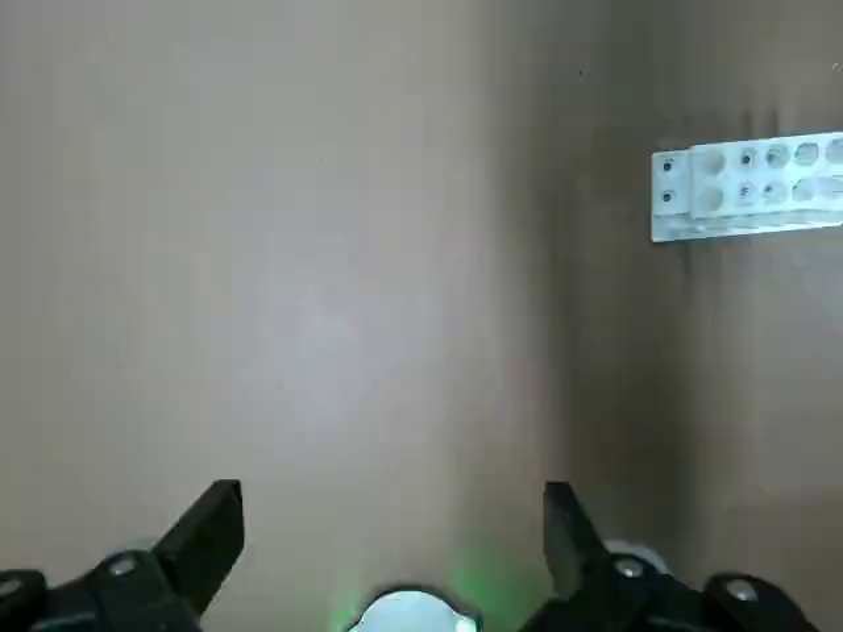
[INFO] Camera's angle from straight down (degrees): 13
